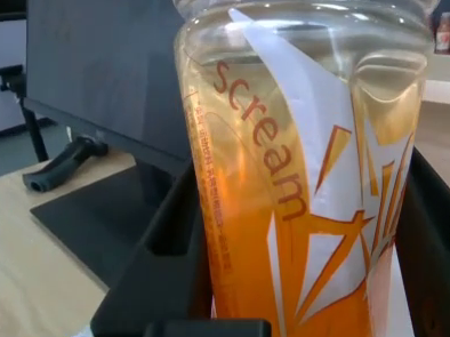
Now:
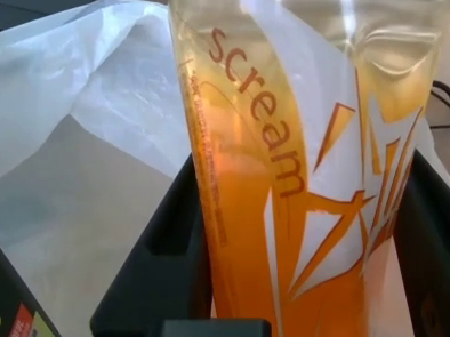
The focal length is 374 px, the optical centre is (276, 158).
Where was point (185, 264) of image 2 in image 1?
on the gripper
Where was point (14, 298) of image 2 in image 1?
out of view
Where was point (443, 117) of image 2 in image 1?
out of view
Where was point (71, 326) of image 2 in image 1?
out of view
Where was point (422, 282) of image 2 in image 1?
on the gripper
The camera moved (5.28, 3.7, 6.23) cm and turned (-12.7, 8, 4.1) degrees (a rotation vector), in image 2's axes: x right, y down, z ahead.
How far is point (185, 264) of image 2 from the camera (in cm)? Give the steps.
Match in image 1: it moves with the camera, so can't triangulate
Depth ≈ 7.8 cm
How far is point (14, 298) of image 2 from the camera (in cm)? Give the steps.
Match in image 1: out of view, so can't triangulate
Depth ≈ 14.0 cm
